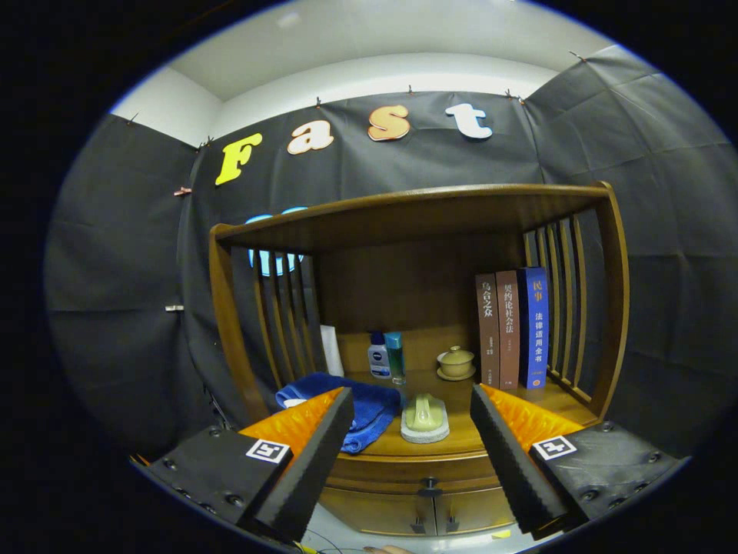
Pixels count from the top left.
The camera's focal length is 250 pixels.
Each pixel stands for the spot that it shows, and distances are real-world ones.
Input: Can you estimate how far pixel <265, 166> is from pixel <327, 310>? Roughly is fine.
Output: approx 90 cm
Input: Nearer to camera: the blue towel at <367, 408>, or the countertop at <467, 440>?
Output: The countertop is the nearer one.
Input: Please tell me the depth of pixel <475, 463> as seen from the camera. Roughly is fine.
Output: Somewhere near 22 cm.
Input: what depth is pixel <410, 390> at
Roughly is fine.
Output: That's 48 cm.
